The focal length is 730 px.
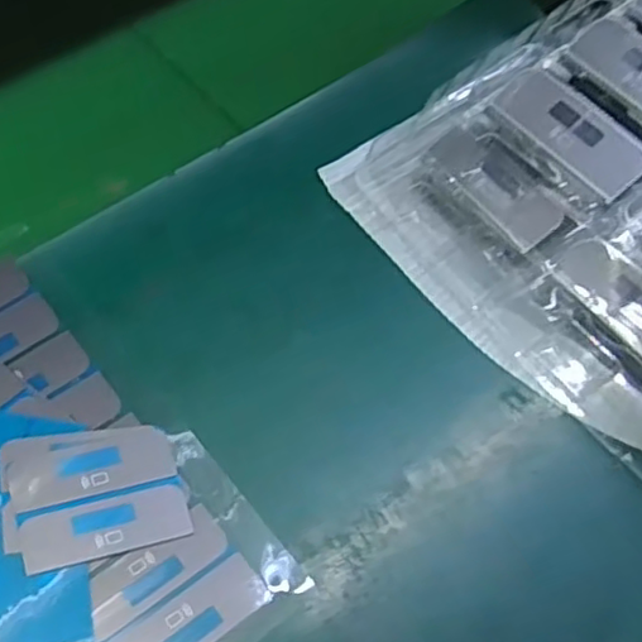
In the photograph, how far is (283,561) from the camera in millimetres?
297

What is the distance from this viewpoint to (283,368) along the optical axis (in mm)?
349

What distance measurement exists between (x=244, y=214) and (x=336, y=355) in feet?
0.296

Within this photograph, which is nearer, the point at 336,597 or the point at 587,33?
the point at 336,597

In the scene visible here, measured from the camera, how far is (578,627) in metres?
0.316

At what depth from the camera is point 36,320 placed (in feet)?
1.090

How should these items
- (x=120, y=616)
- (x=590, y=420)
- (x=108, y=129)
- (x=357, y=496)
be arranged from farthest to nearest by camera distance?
1. (x=108, y=129)
2. (x=590, y=420)
3. (x=357, y=496)
4. (x=120, y=616)

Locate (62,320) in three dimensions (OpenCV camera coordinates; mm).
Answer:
(-123, -1, 335)

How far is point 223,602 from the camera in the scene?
28.4cm

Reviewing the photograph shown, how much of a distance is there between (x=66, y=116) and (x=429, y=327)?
244mm

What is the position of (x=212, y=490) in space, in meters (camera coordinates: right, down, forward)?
(-0.047, 0.074, 0.308)

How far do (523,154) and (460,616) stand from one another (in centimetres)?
21.7

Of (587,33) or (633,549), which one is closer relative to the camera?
(633,549)

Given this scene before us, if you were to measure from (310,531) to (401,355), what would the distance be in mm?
100

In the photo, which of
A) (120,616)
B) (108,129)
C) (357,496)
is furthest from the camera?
(108,129)

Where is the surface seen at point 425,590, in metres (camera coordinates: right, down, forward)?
(0.043, 0.114, 0.308)

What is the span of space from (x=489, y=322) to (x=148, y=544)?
0.199m

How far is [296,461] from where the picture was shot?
32.5cm

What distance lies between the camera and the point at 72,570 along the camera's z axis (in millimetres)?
275

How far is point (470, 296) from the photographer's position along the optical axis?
387 mm

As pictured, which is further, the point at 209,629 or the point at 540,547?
the point at 540,547

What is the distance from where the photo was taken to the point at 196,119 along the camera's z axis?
0.436 metres

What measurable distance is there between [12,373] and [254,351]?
11.4 centimetres
